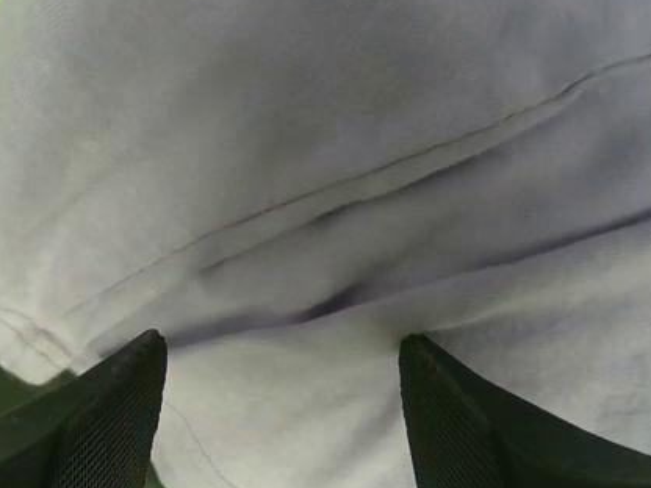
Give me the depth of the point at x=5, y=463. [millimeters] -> 67mm
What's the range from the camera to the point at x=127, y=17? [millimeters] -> 119mm
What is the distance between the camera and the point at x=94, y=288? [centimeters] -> 16.3cm
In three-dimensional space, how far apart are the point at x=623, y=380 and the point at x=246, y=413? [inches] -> 3.9in
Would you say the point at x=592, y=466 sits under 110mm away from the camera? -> yes
